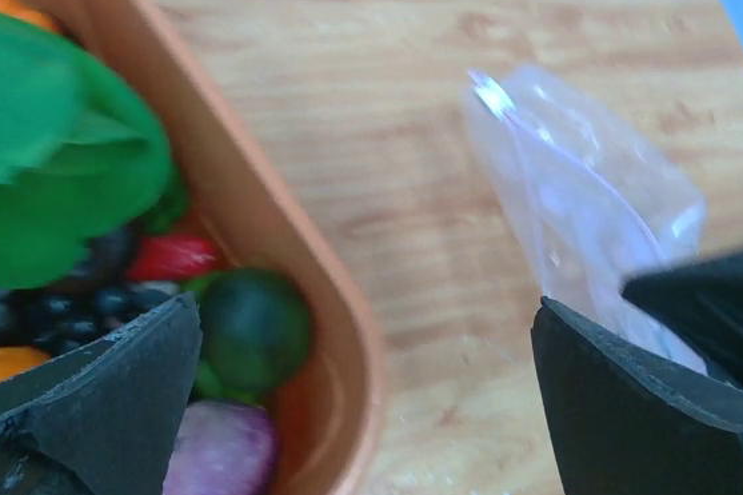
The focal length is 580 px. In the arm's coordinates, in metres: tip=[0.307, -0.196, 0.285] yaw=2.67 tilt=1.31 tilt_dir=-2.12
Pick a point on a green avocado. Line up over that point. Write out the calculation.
Green avocado: pixel (256, 327)
Where the gripper would land: (283, 392)
Error right in the image ≈ -0.018 m
Error up in the image ≈ 0.022 m
Image right, in the arm's axes = (cos(yaw), sin(yaw)) = (cos(2.67), sin(2.67)) = (-0.891, 0.454)
Image up, in the arm's axes = (-sin(yaw), cos(yaw)) = (-0.454, -0.891)
Move = error right * image right + error up * image up = -0.018 * (-0.891, 0.454) + 0.022 * (-0.454, -0.891) = (0.006, -0.028) m
New position = tip + move = (0.307, -0.196) + (0.006, -0.028) = (0.313, -0.224) m
Length of the move = sqrt(0.006^2 + (-0.028)^2) = 0.029 m
Lined up to begin with (within 0.02 m)? 0.029 >= 0.02, so no
